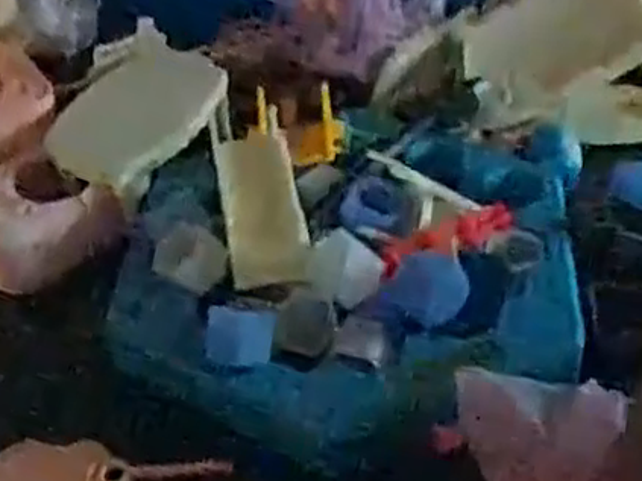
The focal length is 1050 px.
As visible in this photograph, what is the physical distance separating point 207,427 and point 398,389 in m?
0.075

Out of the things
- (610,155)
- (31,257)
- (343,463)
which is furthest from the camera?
(610,155)

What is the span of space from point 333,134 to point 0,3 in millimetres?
186

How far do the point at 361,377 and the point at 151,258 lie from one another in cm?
10.6

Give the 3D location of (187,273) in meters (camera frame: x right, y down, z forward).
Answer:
(-0.055, 0.014, 0.436)

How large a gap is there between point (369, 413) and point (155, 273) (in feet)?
0.361

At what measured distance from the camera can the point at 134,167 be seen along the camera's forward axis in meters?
0.485

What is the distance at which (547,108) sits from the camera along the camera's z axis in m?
0.540

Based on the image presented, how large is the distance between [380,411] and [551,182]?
0.162 meters

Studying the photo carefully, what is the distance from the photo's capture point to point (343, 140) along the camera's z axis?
51.8 cm

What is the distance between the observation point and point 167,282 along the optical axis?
1.430ft

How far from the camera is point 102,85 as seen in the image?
1.706ft

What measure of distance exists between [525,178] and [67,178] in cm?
21.6

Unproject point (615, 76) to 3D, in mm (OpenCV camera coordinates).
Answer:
(154, -85, 544)

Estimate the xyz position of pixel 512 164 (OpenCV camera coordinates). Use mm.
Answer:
(93, -37, 507)

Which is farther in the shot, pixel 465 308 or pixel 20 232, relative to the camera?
pixel 20 232

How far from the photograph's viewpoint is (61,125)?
19.90 inches

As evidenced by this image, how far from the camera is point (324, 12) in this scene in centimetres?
54.9

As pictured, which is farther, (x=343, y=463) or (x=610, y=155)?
(x=610, y=155)

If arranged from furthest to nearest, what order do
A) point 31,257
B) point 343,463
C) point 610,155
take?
point 610,155, point 31,257, point 343,463

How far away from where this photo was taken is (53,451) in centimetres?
39.5

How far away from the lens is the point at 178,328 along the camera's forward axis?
424 mm
